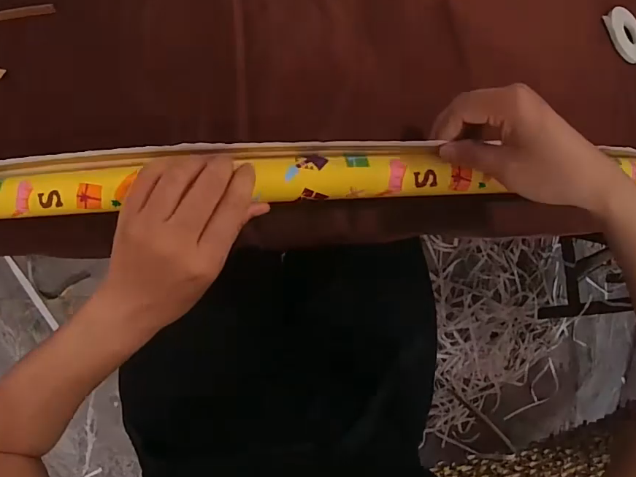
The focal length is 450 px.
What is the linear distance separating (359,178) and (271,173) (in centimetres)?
6.0

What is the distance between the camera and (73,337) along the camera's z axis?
269mm

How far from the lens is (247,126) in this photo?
12.37 inches

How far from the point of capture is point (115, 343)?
10.69 inches

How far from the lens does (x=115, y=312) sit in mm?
262

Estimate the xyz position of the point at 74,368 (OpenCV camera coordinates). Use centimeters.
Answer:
(-16.4, 9.3, 26.9)

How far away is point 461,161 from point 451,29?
0.438 feet

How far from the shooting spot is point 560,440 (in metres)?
0.761

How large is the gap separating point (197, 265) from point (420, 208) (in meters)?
0.177

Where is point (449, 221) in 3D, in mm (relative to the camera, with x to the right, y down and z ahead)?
(108, -13, 353)

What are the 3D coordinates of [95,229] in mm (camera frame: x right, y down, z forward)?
(-158, -6, 293)

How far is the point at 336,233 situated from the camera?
33.5cm

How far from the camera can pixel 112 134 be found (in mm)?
291

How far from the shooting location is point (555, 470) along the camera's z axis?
2.167ft

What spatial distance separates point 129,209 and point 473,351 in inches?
43.20

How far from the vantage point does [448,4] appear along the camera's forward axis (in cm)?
34.6
